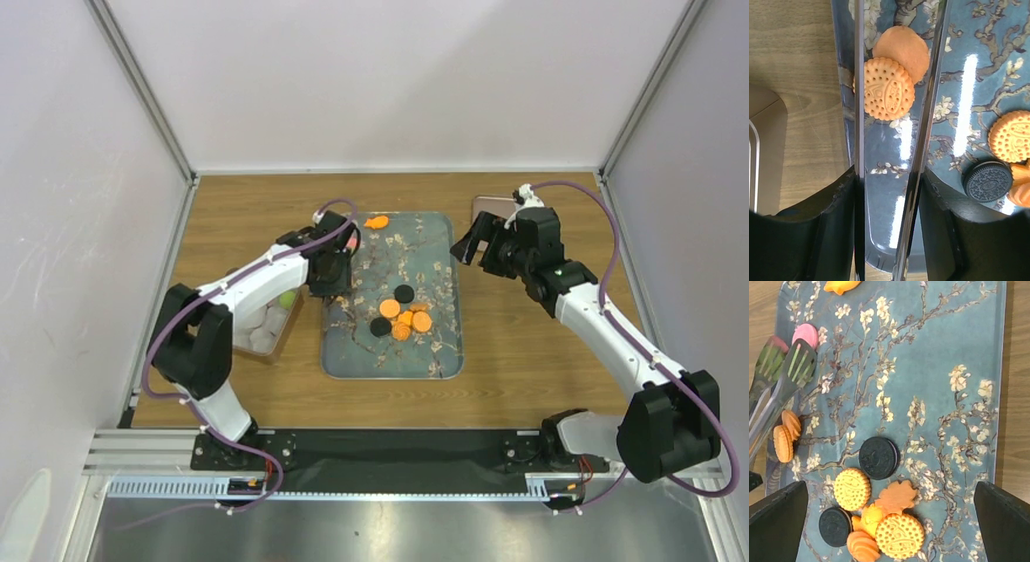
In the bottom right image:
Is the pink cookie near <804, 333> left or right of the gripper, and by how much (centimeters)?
Left 11.1cm
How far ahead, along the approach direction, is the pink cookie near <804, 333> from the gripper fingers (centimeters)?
About 30.1cm
